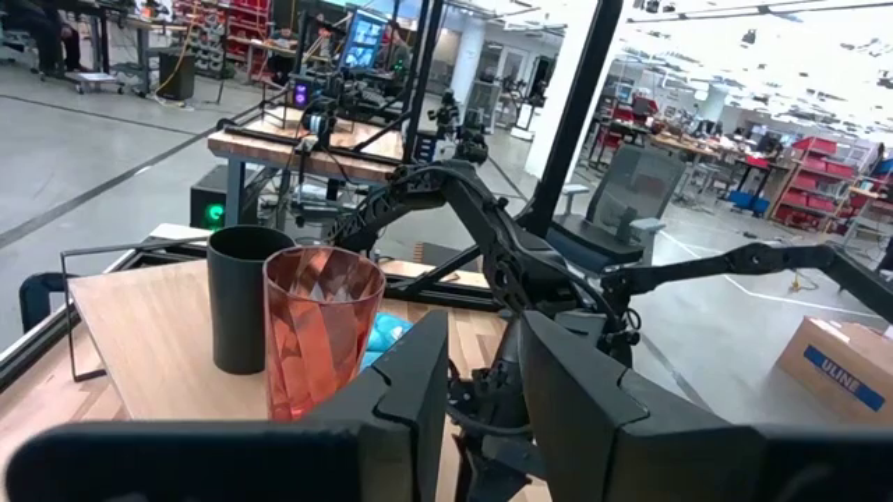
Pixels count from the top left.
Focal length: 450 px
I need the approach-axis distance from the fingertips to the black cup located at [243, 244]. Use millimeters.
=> 318 mm
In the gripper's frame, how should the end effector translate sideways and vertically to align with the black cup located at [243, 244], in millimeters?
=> left: 212 mm, down: 85 mm
